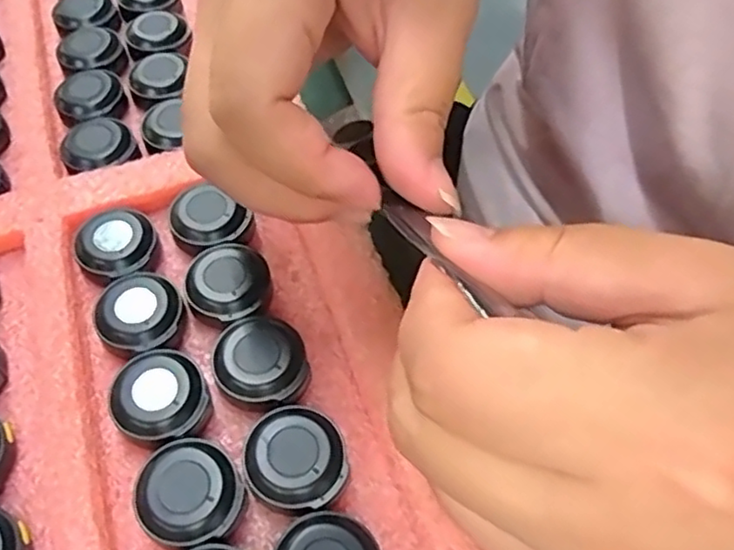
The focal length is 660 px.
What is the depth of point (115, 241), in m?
0.233
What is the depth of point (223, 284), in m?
0.221
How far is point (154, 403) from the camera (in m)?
0.198
